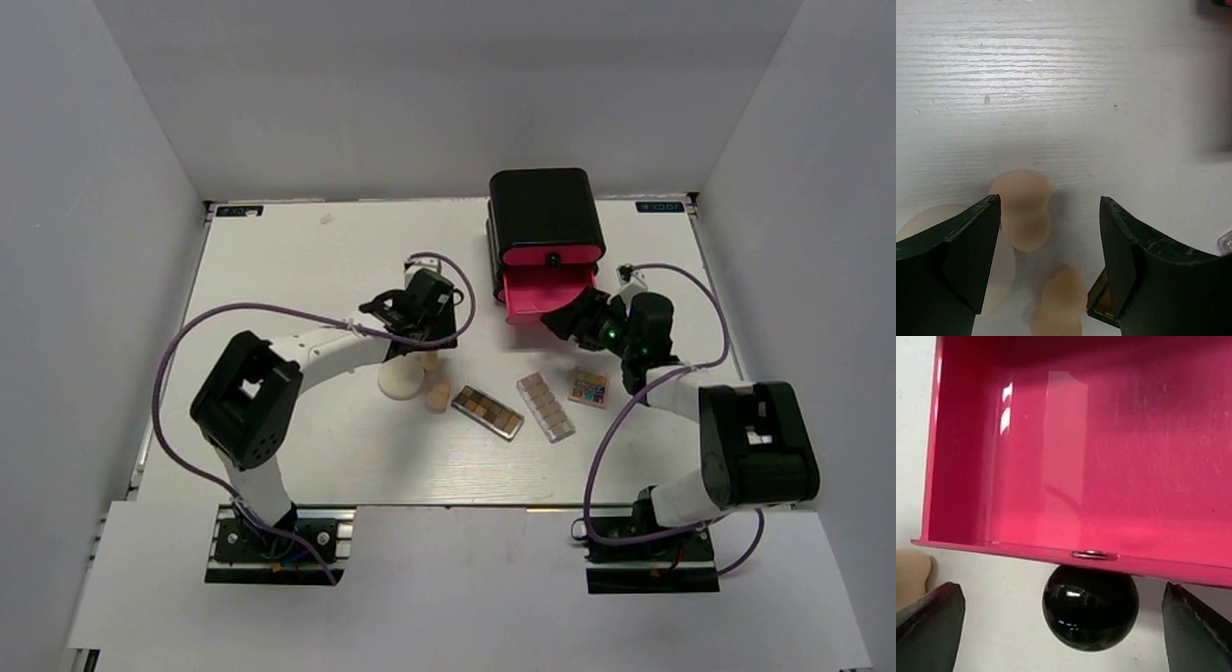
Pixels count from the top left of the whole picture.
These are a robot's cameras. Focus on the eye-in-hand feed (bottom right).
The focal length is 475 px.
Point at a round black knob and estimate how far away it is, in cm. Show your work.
Pixel: (1090, 605)
Opposite edges: (1042, 603), (1137, 617)
Size in the image = sqrt((1137 - 1042)^2 + (617 - 603)^2) = 96 px
Real size ≈ 3.0 cm
Depth = focal length * real size / size in the image = 475 * 3.0 / 96 = 14.8 cm
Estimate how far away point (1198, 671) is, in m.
0.11
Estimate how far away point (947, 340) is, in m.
0.19
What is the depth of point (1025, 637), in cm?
28.1
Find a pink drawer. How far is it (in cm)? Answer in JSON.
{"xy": [1179, 404], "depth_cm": 15.2}
